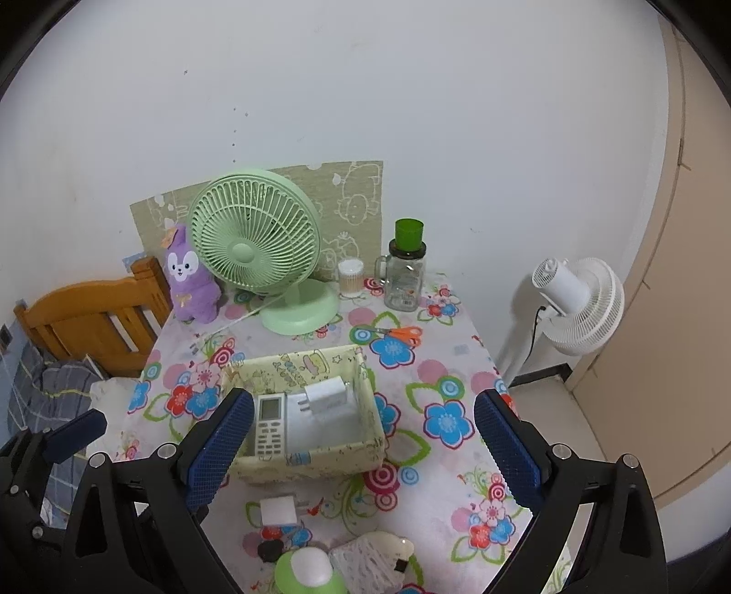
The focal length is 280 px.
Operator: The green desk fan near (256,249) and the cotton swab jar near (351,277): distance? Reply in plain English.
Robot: The green desk fan near (256,249) and the cotton swab jar near (351,277) sit about 25.3 centimetres from each other.
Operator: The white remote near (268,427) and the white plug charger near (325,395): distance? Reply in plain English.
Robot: The white remote near (268,427) and the white plug charger near (325,395) sit about 9.7 centimetres from each other.
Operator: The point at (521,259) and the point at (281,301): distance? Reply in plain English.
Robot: The point at (521,259) and the point at (281,301) sit about 66.6 centimetres from each other.
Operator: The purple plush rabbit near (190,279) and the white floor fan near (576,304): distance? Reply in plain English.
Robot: The purple plush rabbit near (190,279) and the white floor fan near (576,304) sit about 93.2 centimetres from each other.
